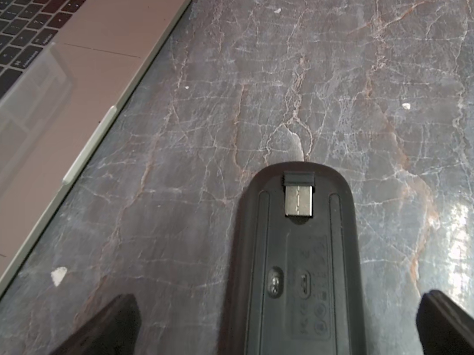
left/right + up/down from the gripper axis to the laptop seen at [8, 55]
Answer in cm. 21.6 cm left and 4.0 cm up
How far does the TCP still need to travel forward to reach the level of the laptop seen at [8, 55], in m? 0.175 m
